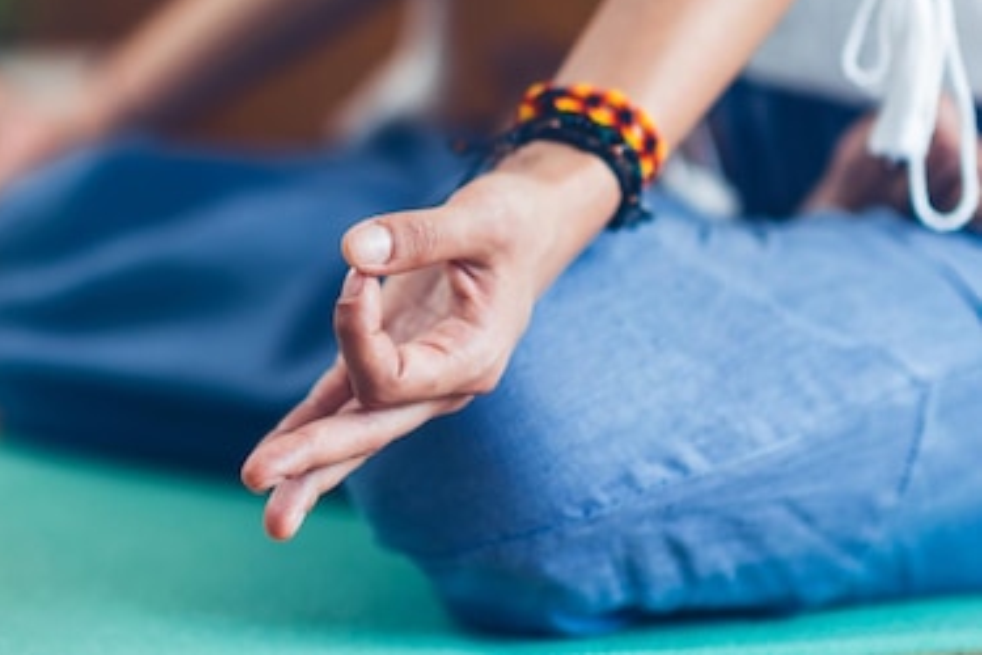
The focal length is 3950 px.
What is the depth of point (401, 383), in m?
1.419
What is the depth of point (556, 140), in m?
1.529
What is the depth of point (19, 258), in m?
2.106
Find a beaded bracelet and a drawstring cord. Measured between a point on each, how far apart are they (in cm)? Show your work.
Beaded bracelet: pixel (593, 137), depth ≈ 152.6 cm
Drawstring cord: pixel (915, 37), depth ≈ 161.0 cm
Gap across the image ≈ 14.6 cm
Depth gap = 161.0 − 152.6 = 8.4 cm
Straight-line distance = √(gap across the image² + depth gap²) = √(14.6² + 8.4²) = 16.8 cm
